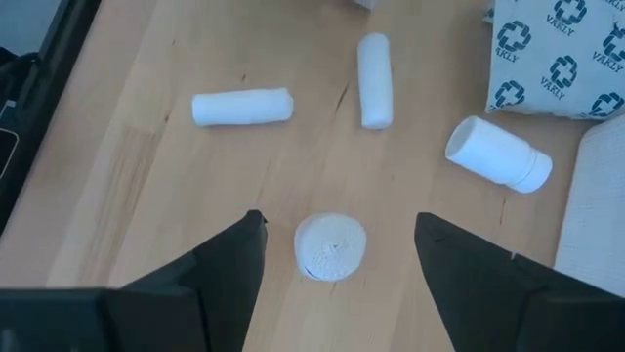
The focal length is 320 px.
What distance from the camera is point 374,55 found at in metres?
0.265

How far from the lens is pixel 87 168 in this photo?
0.858 feet

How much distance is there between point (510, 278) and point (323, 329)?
22.3 centimetres

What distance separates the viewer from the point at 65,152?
26.2 cm

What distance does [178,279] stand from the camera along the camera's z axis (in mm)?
63

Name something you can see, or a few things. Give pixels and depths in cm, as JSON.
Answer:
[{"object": "upright white gauze roll", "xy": [330, 247], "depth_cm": 21.4}]

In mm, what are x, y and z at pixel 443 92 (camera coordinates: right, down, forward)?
(120, -75, 284)

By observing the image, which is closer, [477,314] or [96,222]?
[477,314]

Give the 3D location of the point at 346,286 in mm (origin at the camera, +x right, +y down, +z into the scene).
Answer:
(30, 91, 262)

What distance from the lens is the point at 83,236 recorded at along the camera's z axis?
0.255m

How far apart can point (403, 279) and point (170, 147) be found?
0.737ft

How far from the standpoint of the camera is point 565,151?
28.4cm

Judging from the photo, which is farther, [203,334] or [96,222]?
[96,222]

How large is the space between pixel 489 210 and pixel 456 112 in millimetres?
90

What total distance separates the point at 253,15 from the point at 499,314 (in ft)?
0.956

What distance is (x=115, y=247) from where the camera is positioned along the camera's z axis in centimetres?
25.6

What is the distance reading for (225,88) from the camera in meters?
0.275
